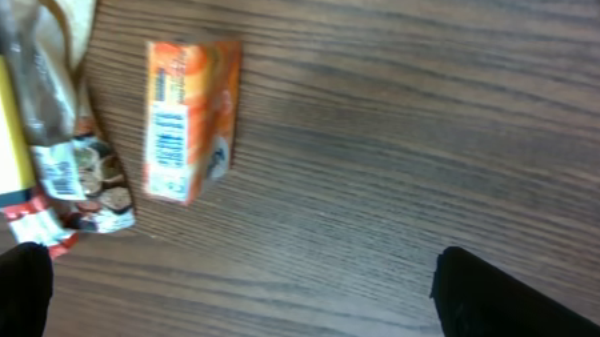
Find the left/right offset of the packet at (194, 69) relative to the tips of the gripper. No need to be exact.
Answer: 2 cm to the left to line up with the packet at (194, 69).
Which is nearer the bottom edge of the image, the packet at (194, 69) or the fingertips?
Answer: The fingertips are closer to the bottom edge than the packet at (194, 69).
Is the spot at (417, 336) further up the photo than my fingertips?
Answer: No.
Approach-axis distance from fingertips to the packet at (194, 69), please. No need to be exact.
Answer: 10 cm.
